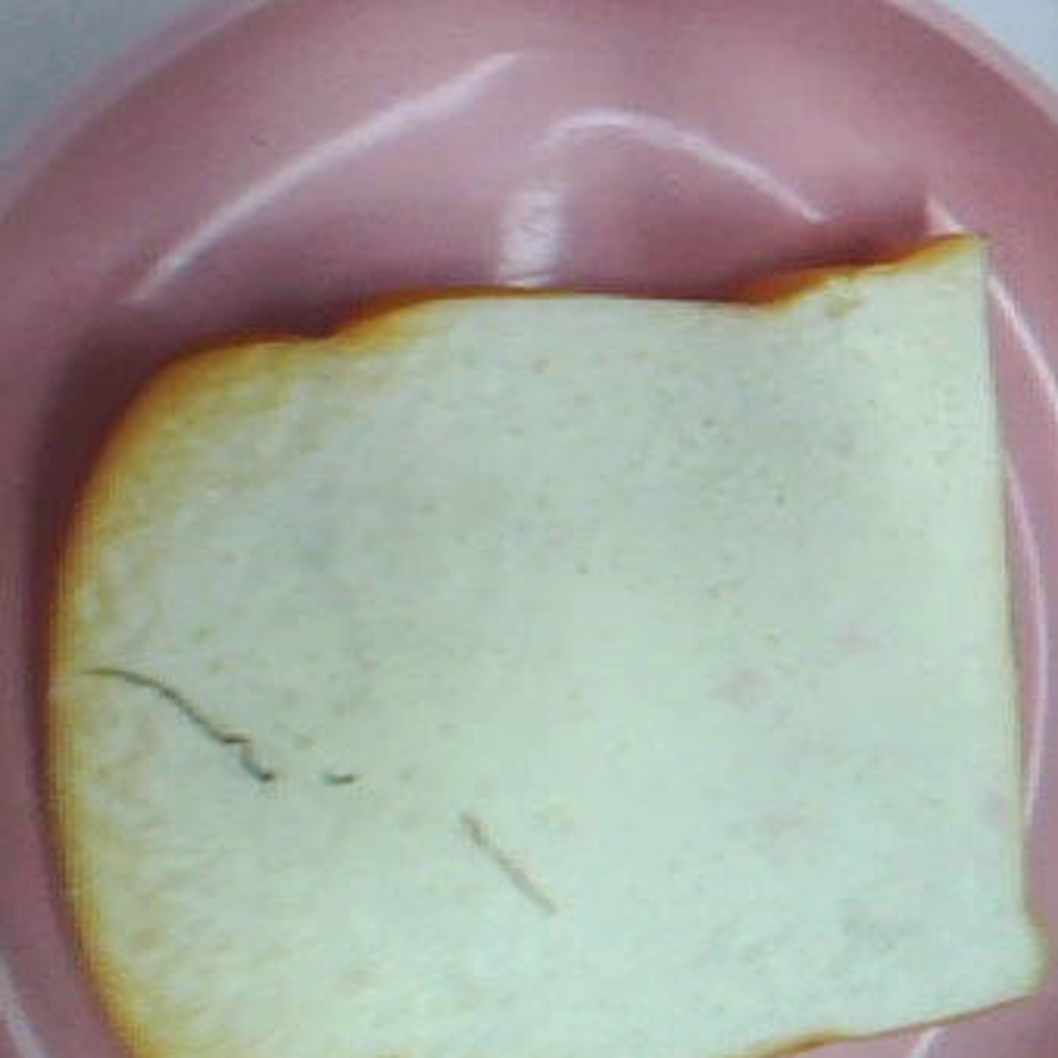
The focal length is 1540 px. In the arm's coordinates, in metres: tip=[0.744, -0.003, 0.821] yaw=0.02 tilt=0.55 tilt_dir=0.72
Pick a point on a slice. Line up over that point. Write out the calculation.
Slice: pixel (553, 703)
Where the gripper would land: (313, 627)
Offset right in the image ≈ 0.029 m
Offset up in the image ≈ -0.011 m
Image right, in the arm's axes = (cos(yaw), sin(yaw)) = (cos(0.02), sin(0.02)) = (1.000, 0.020)
Image up, in the arm's axes = (-sin(yaw), cos(yaw)) = (-0.020, 1.000)
Move = offset right * image right + offset up * image up = 0.029 * (1.000, 0.020) + (-0.011) * (-0.020, 1.000) = (0.029, -0.010) m
Target = tip + move = (0.744, -0.003) + (0.029, -0.010) = (0.773, -0.013) m
Length of the move = sqrt(0.029^2 + (-0.010)^2) = 0.031 m
Already lined up (within 0.02 m)? 0.031 >= 0.02, so no
